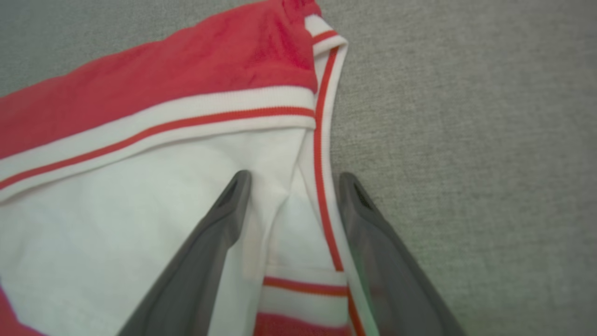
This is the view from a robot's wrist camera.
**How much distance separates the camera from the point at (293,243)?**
around 9.7 centimeters

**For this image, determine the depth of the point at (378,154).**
around 9.7 centimeters

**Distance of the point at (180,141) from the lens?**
around 11.1 centimeters

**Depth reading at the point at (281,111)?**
around 10.0 centimeters

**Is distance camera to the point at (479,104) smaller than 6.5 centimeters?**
no

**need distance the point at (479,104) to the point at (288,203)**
around 9.1 centimeters

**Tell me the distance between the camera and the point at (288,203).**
around 9.9 centimeters

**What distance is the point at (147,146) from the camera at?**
around 11.0 centimeters

